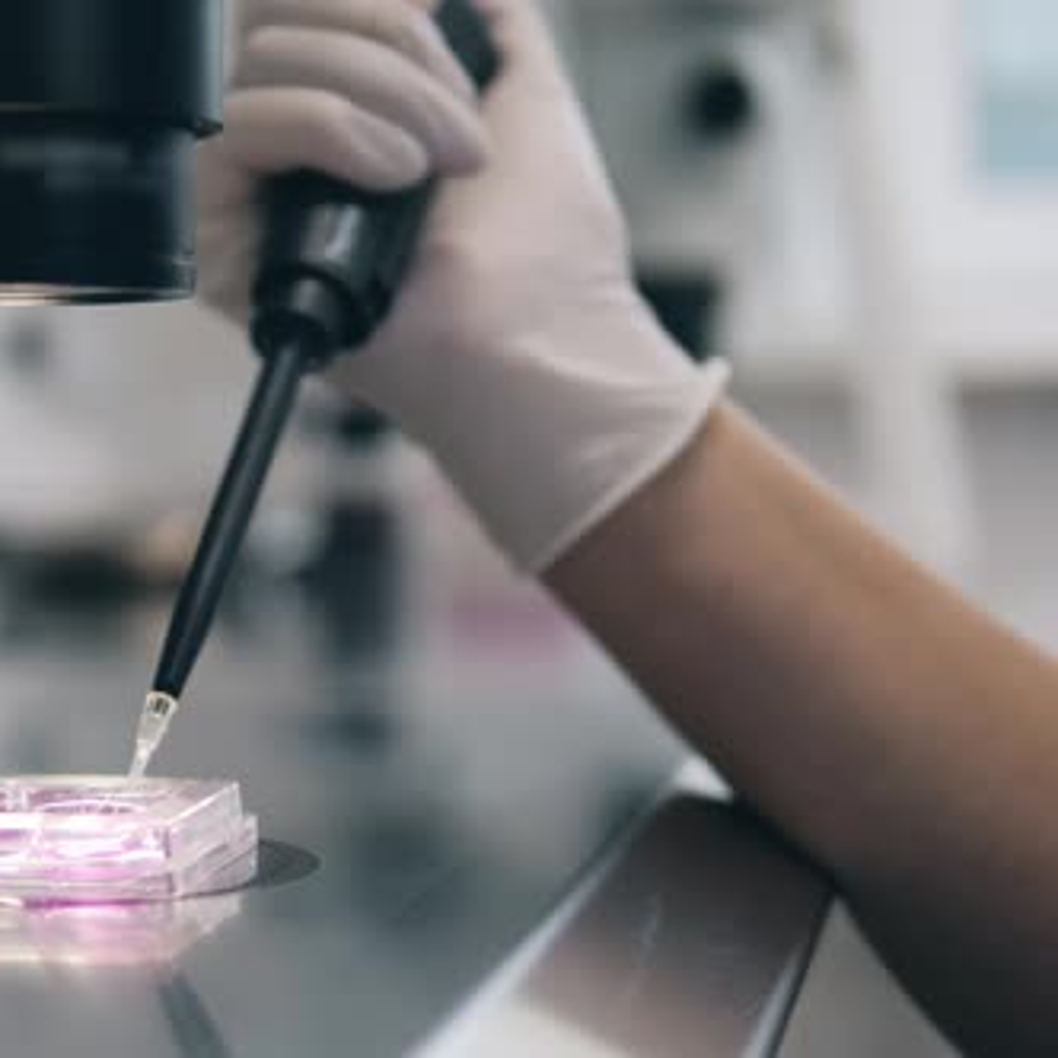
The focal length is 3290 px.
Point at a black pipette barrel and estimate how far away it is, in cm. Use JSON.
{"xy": [231, 514], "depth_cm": 56.7}
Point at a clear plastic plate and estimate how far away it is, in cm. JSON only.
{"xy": [30, 839], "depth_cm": 52.1}
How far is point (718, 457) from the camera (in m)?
0.758
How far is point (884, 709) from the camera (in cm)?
71.2
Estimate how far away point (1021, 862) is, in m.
0.686
